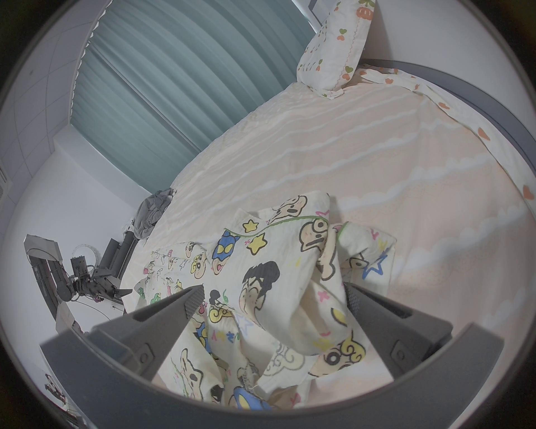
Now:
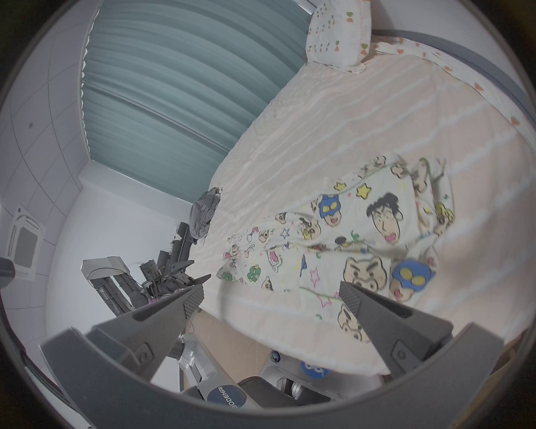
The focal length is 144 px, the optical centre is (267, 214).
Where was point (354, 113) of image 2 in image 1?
[303, 143]
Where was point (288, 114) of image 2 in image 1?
[252, 129]
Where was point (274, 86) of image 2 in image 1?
[260, 98]
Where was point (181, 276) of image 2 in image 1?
[103, 283]
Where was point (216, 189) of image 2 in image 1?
[170, 191]
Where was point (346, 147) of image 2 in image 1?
[273, 185]
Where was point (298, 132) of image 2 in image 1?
[246, 152]
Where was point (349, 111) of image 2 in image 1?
[299, 139]
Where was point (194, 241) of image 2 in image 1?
[137, 240]
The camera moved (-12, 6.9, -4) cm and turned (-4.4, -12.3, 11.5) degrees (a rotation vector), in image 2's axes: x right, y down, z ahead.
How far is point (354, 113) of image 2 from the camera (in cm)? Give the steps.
In image 1: (303, 143)
Lens distortion: too large to triangulate
Depth ≈ 27.2 cm
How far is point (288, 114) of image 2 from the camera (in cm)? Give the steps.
In image 1: (252, 129)
Lens distortion: too large to triangulate
Depth ≈ 58.3 cm
